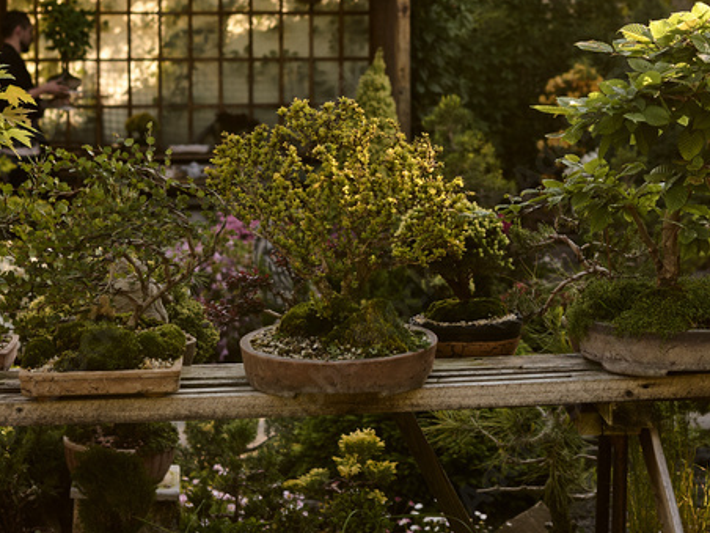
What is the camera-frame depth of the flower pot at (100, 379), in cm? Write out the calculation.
Edge pixels: (20, 386), (180, 375)
Physical size across the line of sight: about 39.0 cm
Size in the image = sqrt((180 - 20)^2 + (386 - 375)^2) = 160 px
Focal length: about 1200 px
Depth = focal length * physical size / size in the image = 1200 * 39.0 / 160 = 292.5 cm
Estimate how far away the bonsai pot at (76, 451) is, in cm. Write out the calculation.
Edge pixels: (64, 455), (169, 468)
Physical size across the line of sight: about 31.3 cm
Size in the image = sqrt((169 - 64)^2 + (468 - 455)^2) = 106 px
Depth = focal length * physical size / size in the image = 1200 * 31.3 / 106 = 354.3 cm
